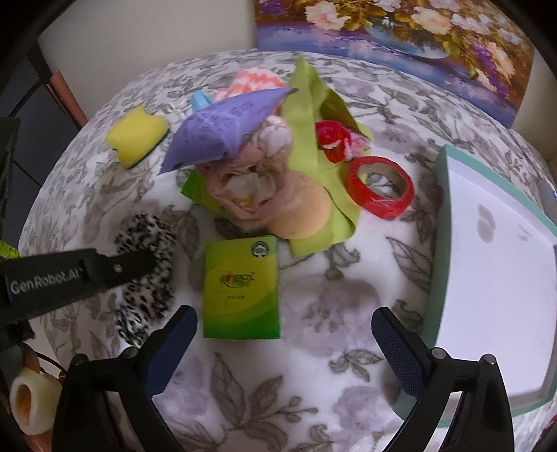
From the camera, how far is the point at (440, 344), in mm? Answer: 113
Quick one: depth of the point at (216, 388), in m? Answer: 0.120
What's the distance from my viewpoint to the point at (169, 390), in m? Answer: 0.120
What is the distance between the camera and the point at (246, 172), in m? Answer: 0.126
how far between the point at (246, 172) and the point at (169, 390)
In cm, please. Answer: 17.0
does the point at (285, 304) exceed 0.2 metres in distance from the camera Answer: no
